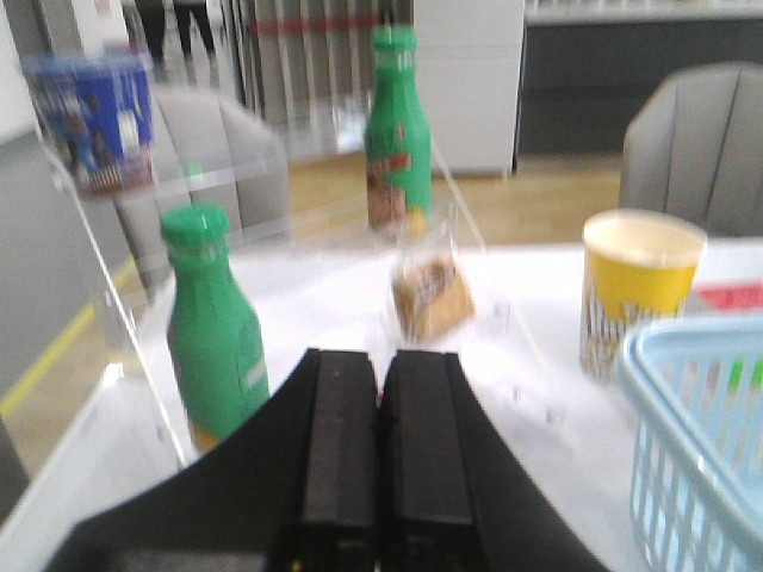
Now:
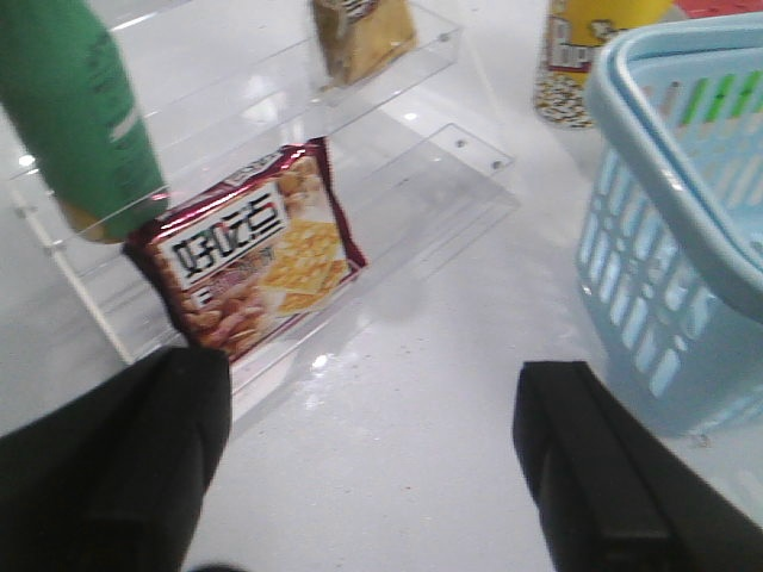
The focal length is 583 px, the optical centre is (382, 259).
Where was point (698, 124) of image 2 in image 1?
[722, 397]
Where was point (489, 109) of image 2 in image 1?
[539, 367]
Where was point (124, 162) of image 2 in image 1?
[247, 405]
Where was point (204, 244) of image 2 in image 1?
hidden
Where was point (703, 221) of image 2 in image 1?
[718, 485]
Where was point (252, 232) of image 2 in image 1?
hidden
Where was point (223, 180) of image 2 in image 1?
hidden
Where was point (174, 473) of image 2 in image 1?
on the gripper
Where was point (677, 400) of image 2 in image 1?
out of view
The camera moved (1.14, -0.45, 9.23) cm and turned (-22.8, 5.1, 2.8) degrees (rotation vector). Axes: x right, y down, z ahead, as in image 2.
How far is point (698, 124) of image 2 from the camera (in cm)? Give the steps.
Same point in image 1: (722, 397)
Lens distortion: small
Without the rotation = (722, 397) rotated by (22.8, -5.1, -2.8) degrees = (653, 146)
Shift in x = 653 − 698 = -45 px
Pixels from centre = 653 − 382 = 271 px
Depth = (focal length × move right − pixels from centre × move ahead) ÷ shift = (583 × 1.14 − 271 × 9.23) ÷ (-45) = (664.62 − 2501.33) ÷ (-45) = -1836.71 ÷ (-45) = 40.8 cm
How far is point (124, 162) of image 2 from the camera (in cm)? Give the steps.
Same point in image 1: (247, 405)
Lens distortion: small
Without the rotation = (247, 405) rotated by (22.8, -5.1, -2.8) degrees = (196, 178)
Shift in x = 196 − 124 = 72 px
Pixels from centre = 196 − 382 = -186 px
Depth = (focal length × move right − pixels from centre × move ahead) ÷ shift = (583 × 1.14 − (-186) × 9.23) ÷ 72 = (664.62 − (-1716.78)) ÷ 72 = 2381.4 ÷ 72 = 33.1 cm
